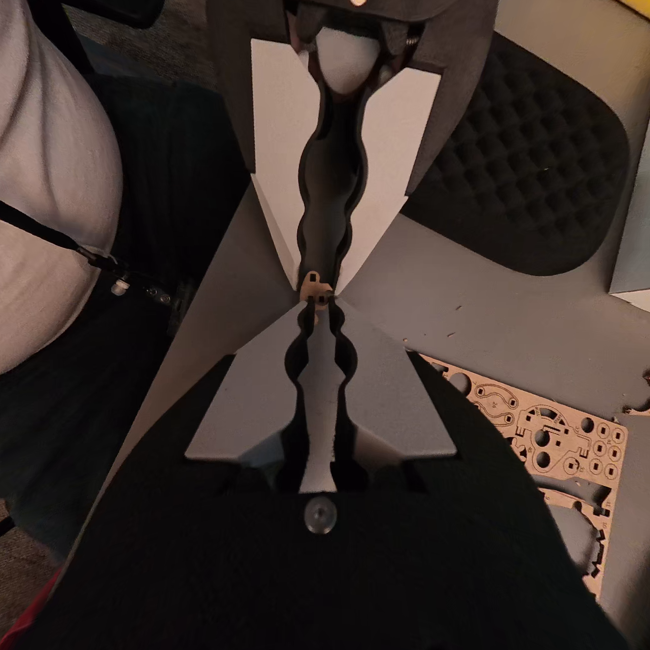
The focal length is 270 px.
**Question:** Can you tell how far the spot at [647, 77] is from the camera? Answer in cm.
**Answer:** 20.5

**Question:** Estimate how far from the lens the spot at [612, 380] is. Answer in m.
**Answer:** 0.189

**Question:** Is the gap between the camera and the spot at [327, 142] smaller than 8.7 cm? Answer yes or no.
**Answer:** no

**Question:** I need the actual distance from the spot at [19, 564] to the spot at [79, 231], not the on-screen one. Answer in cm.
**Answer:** 108.5

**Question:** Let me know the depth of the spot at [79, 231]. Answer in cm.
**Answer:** 21.8

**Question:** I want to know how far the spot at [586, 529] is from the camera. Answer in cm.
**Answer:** 18.0

